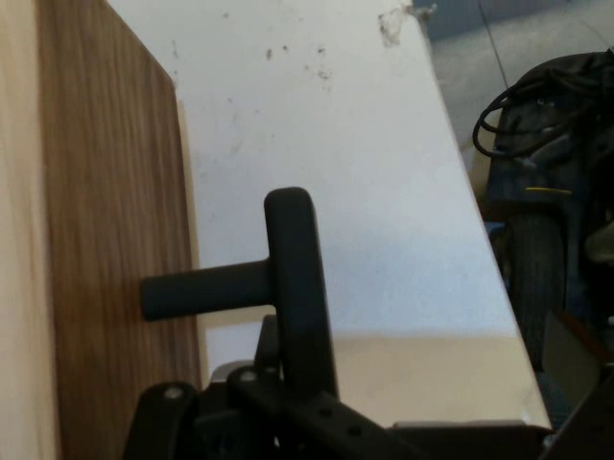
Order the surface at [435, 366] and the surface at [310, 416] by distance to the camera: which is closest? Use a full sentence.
Weighing the surface at [435, 366] against the surface at [310, 416] for camera distance, the nearer is the surface at [310, 416].

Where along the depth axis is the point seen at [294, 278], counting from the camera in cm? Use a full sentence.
The estimated depth of the point seen at [294, 278] from the camera is 17 cm.

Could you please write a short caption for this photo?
A black T-shaped part extends over a pale surface beside a wood-grain panel.

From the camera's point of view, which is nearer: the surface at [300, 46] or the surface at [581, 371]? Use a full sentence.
Out of the surface at [300, 46] and the surface at [581, 371], closest to the camera is the surface at [581, 371].

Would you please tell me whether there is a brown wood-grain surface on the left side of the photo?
Yes, there is a brown wood-grain surface on the left side.

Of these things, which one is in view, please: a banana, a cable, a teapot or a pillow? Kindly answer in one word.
Cable

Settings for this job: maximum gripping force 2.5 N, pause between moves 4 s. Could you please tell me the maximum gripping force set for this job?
2.5 N

